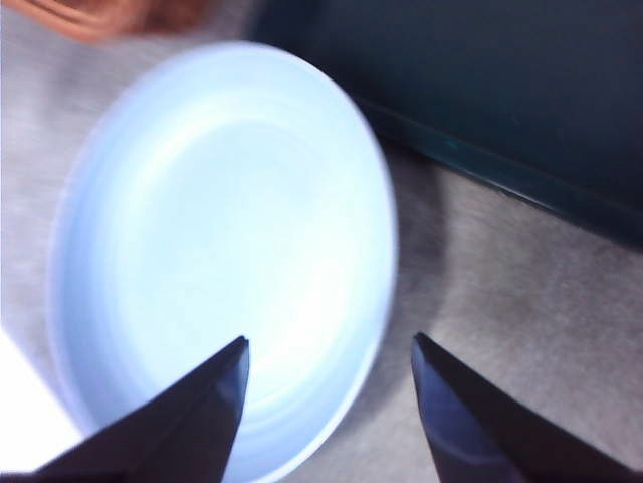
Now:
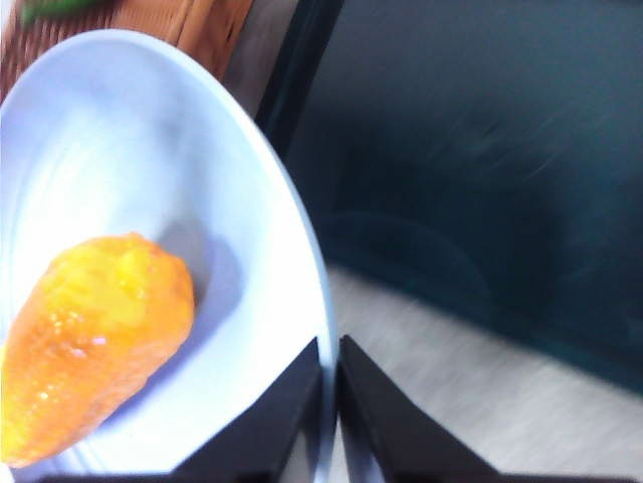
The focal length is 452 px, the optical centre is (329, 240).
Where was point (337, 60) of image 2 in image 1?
out of view
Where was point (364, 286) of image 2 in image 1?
[398, 150]
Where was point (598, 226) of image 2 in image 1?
out of view
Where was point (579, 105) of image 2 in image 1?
out of view
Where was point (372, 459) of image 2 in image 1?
on the gripper
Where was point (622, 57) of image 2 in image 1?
out of view
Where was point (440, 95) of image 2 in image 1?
out of view
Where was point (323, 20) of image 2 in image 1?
out of view
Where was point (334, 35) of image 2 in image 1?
out of view
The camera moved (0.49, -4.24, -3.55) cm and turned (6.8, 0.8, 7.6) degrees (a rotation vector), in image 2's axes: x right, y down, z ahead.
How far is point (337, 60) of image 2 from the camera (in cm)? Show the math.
Match in image 1: out of view, so can't triangulate
Depth by eye: about 26.3 cm
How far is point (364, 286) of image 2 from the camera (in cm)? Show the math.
Match in image 1: (398, 150)
Lens distortion: small
Without the rotation = (398, 150) rotated by (-6.8, -0.8, -7.6) degrees = (382, 197)
Disparity in y = 197 - 286 = -89 px
Pixels from centre = 197 - 240 = -43 px
Depth = (focal length * move down - pixels from centre * move ahead) / disparity = (452 * (-4.24) - (-43) * (-3.55)) / (-89) = (-1916.48 - 152.65) / (-89) = -2069.13 / (-89) = 23.2 cm
